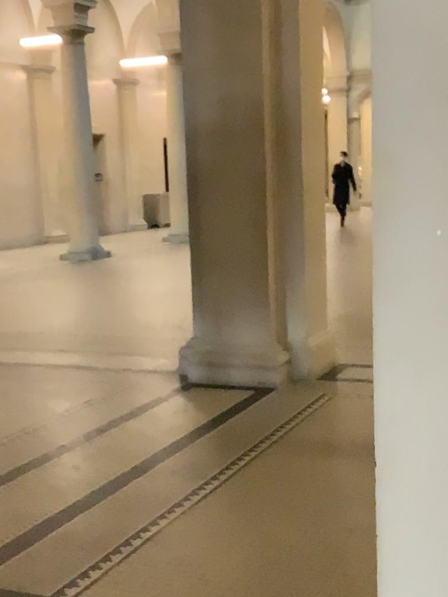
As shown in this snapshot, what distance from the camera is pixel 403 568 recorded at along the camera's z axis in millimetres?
1636

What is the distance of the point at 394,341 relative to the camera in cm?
158

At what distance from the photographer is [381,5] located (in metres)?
1.55

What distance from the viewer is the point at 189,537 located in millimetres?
3768

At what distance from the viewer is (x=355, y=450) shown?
190 inches

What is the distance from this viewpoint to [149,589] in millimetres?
3310

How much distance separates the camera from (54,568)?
3.53m

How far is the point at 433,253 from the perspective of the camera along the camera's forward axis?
5.05ft

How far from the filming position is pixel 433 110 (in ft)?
4.92
